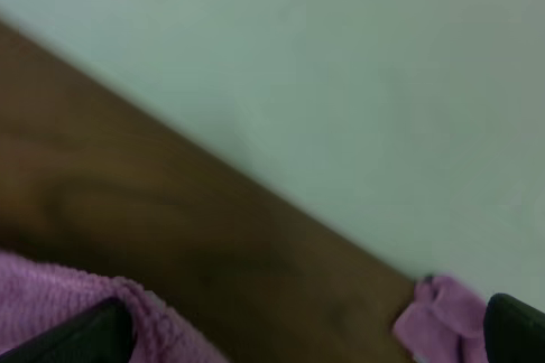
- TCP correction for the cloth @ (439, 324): 14.6 cm right; 22.6 cm down
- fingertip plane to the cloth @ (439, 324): 22.7 cm
